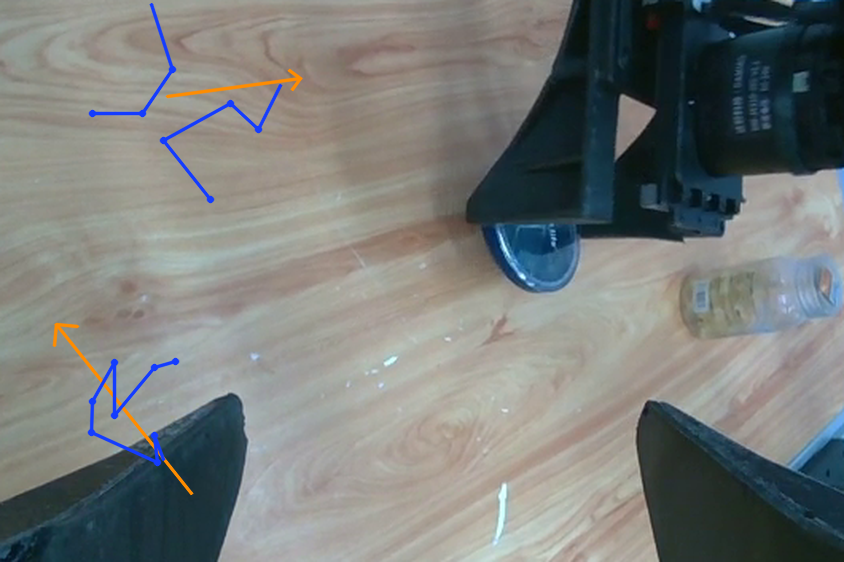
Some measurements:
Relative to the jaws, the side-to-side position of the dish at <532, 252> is 4.4 cm to the right.
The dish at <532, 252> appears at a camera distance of 35.2 cm.
